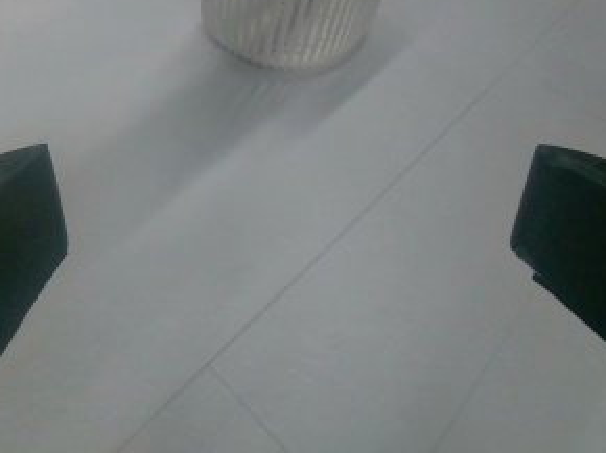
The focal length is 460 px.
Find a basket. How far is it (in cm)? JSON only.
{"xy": [295, 5], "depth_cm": 24.1}
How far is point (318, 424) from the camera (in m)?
0.191
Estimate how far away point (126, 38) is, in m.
0.287
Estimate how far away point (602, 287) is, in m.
0.072
